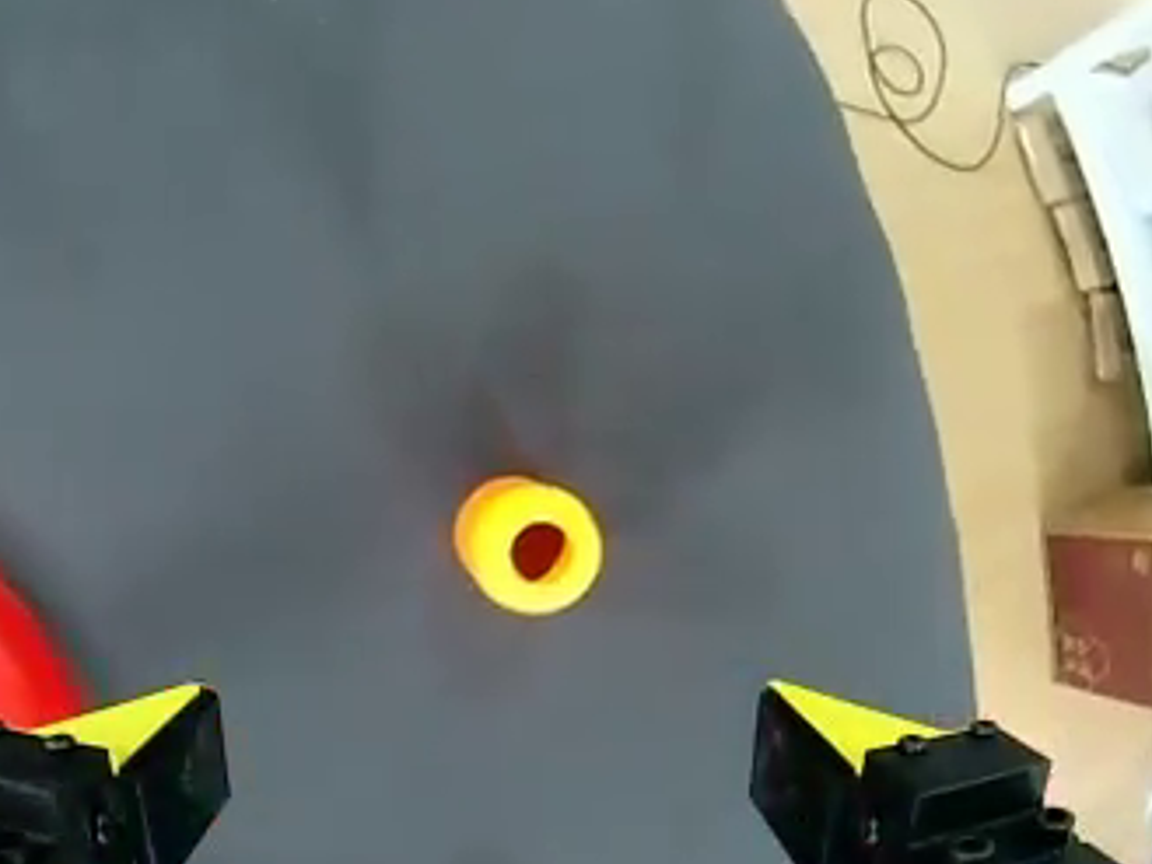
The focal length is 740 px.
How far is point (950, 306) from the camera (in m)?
1.08
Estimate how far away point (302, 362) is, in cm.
20.1
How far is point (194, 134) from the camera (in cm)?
19.8
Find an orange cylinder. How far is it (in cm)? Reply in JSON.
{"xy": [530, 540], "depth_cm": 16.8}
